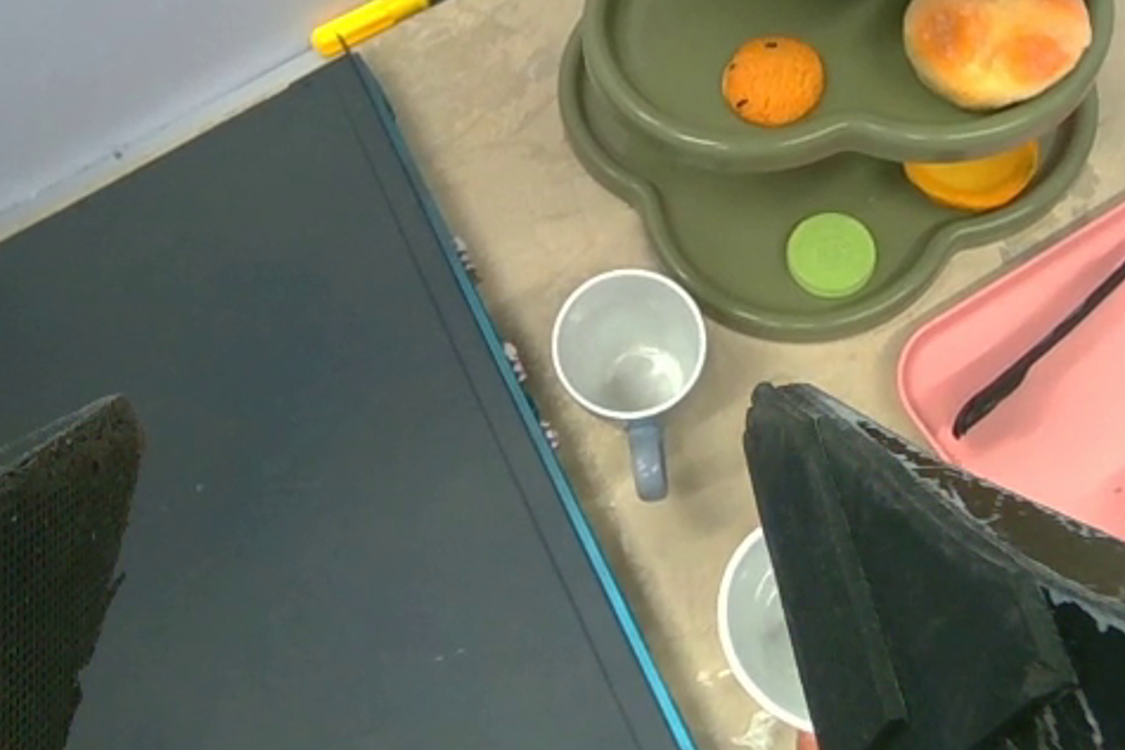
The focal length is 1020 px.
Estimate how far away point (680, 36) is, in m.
0.446
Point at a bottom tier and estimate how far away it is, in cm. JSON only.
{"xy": [723, 216], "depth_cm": 55.2}
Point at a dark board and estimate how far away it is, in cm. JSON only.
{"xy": [368, 639], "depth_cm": 47.2}
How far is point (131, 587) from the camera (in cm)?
50.6
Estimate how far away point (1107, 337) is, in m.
0.490
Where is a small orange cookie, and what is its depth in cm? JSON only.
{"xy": [773, 79], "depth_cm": 42.3}
